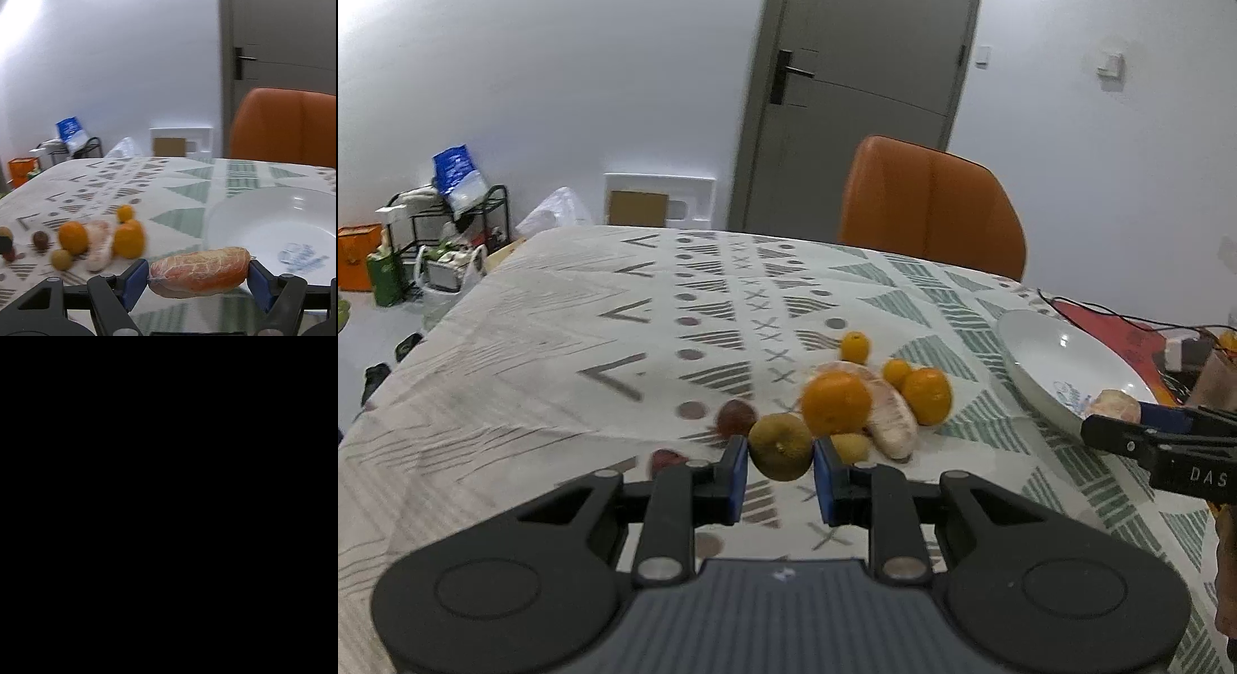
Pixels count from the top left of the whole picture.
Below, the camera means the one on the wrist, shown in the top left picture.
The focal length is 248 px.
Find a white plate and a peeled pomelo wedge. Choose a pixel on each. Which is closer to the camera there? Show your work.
White plate: at (300, 224), depth ≈ 29.7 cm
Peeled pomelo wedge: at (200, 273), depth ≈ 11.9 cm
Compare the depths: 11.9 < 29.7
Closer to the camera: peeled pomelo wedge
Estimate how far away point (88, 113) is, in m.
1.810
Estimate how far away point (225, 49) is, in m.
1.401
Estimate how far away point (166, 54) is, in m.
1.492
